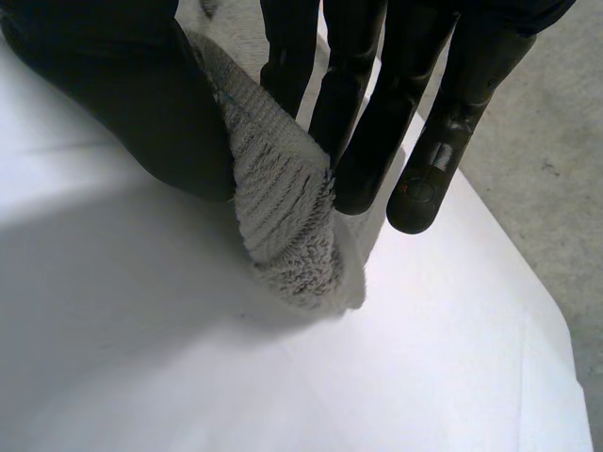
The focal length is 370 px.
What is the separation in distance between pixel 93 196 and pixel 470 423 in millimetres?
287

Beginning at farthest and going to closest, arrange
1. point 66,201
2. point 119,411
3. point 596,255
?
1. point 596,255
2. point 66,201
3. point 119,411

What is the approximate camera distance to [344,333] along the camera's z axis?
226 millimetres

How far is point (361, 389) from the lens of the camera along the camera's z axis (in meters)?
0.212

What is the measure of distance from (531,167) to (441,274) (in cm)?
34.3

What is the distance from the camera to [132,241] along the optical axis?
166 mm

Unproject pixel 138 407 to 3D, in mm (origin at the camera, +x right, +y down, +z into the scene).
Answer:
(-58, 67, 134)

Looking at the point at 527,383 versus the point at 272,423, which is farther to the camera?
the point at 527,383

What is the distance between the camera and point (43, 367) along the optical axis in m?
0.122

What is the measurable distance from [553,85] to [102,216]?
0.616m

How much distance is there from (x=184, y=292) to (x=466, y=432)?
0.737 ft

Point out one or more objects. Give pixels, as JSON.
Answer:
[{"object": "towel", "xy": [284, 208]}]

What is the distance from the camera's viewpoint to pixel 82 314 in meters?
0.138

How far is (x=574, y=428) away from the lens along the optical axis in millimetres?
388

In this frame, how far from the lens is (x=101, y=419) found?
125mm

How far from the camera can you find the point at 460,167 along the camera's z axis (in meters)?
0.629

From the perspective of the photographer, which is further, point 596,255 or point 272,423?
point 596,255

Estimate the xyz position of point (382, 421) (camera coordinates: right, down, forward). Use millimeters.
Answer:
(48, 113, 210)
